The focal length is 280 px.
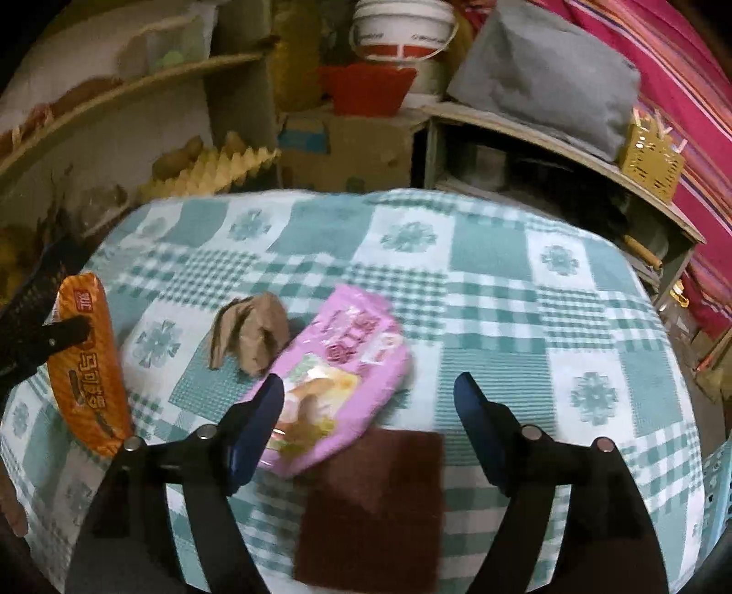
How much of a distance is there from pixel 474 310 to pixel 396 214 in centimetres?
12.3

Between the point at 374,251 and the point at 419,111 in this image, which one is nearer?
the point at 374,251

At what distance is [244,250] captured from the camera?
0.791ft

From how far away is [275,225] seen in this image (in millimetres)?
263

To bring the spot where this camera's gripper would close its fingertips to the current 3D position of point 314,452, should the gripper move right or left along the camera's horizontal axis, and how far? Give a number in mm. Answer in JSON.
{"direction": "left", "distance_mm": 24}

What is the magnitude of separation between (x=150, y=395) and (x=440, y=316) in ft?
0.686

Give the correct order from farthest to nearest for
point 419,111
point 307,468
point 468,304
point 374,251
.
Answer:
point 419,111, point 374,251, point 468,304, point 307,468

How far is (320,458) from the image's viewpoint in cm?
11.1

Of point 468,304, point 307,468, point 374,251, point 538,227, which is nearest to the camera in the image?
point 307,468

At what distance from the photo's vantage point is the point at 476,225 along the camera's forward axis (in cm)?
25.9

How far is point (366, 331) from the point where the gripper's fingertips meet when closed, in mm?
38

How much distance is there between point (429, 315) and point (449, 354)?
3.3cm

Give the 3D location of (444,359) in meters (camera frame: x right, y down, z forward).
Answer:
(0.048, 0.037, 0.167)

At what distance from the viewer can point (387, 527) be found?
92 millimetres

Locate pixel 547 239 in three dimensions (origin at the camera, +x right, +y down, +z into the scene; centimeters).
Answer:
(19.5, -6.5, 25.4)

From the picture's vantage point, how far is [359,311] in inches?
6.93

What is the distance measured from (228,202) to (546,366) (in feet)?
1.129

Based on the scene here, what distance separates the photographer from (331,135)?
0.534 metres

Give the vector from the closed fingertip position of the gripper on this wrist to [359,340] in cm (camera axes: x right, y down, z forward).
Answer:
(-0.5, -1.4, 2.9)

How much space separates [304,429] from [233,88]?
2.543 ft

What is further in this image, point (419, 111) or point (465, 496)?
point (419, 111)

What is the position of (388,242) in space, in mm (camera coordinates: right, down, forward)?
(19, -51, 245)

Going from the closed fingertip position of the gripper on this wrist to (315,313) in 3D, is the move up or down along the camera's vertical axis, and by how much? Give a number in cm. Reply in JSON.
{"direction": "up", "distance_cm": 2.8}

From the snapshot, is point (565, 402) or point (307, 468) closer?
point (307, 468)

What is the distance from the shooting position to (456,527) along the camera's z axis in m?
0.098

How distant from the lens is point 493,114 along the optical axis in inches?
21.58

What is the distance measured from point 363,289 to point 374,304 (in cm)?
2.6
